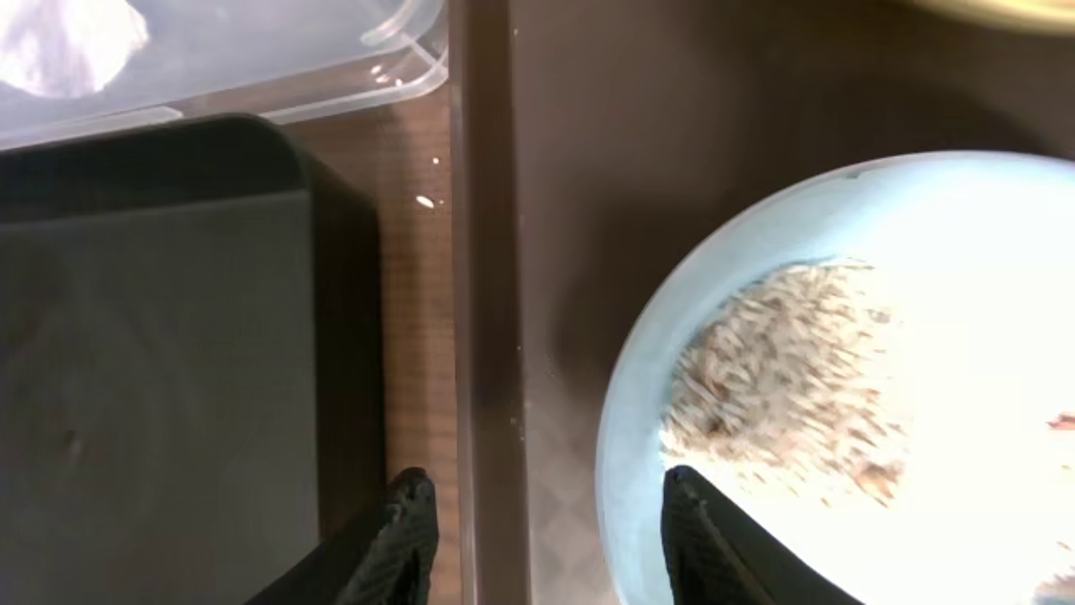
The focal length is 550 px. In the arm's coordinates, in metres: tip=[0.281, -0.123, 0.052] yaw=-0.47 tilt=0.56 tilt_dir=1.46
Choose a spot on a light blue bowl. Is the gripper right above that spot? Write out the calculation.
Light blue bowl: pixel (958, 210)
Where the gripper would land: (584, 437)
Error right in the image: about 0.079 m
Error up in the image: about 0.054 m
Image right, in the arm's axes = (cos(yaw), sin(yaw)) = (cos(-0.47), sin(-0.47)) = (0.892, -0.453)
Image up, in the arm's axes = (-sin(yaw), cos(yaw)) = (0.453, 0.892)
Move = error right * image right + error up * image up = 0.079 * (0.892, -0.453) + 0.054 * (0.453, 0.892) = (0.095, 0.012) m
New position = tip + move = (0.281, -0.123) + (0.095, 0.012) = (0.376, -0.111) m
Distance to move = sqrt(0.095^2 + 0.012^2) = 0.096 m
Lined up (within 0.02 m)? 0.096 >= 0.02, so no
